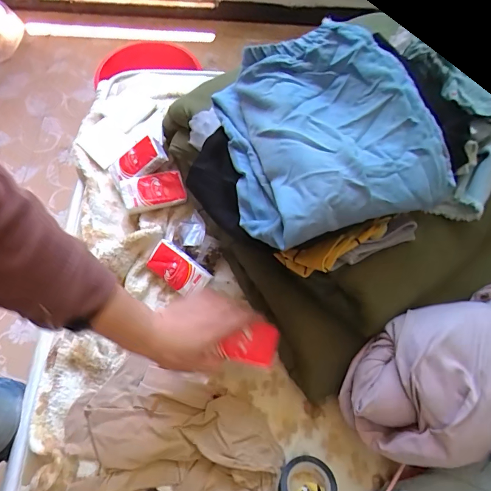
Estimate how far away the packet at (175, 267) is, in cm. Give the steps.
Opposite edges: (153, 249), (202, 288)
Actual size ≈ 9.7 cm
Size in the image = √((202 − 153)² + (288 − 249)²) = 63 px
Focal length ≈ 380 px
Depth = focal length × actual size ÷ size in the image = 380 × 9.7 ÷ 63 = 58.5 cm
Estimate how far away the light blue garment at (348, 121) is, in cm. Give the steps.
Opposite edges: (236, 190), (442, 131)
Actual size ≈ 24.8 cm
Size in the image = √((442 − 236)² + (190 − 131)²) = 214 px
Depth = focal length × actual size ÷ size in the image = 380 × 24.8 ÷ 214 = 44.0 cm
